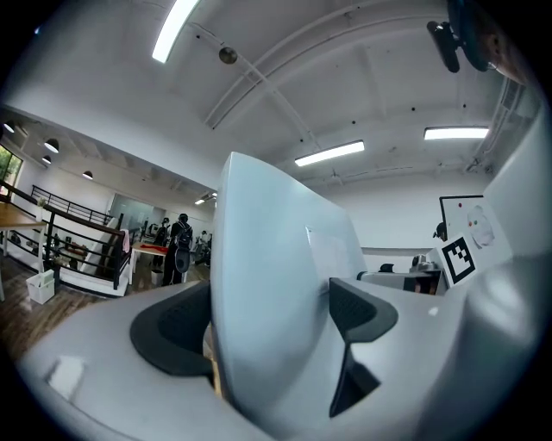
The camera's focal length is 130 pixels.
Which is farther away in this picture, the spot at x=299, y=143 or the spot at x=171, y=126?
The spot at x=299, y=143.
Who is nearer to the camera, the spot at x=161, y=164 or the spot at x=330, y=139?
The spot at x=161, y=164.
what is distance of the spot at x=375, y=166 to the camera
2.59 m.
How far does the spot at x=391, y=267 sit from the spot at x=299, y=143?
3.34 m.
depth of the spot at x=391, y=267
2.07 m.
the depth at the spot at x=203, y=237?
5.98 m.
